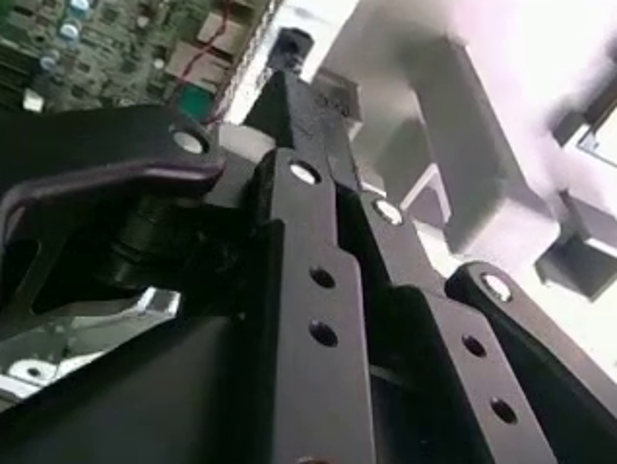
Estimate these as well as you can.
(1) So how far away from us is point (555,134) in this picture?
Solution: 400 mm
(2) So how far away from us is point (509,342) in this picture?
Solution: 116 mm
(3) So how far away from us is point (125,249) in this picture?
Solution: 109 mm
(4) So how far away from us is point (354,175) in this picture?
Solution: 139 mm
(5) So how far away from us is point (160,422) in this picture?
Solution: 75 mm
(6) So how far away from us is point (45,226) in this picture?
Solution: 94 mm
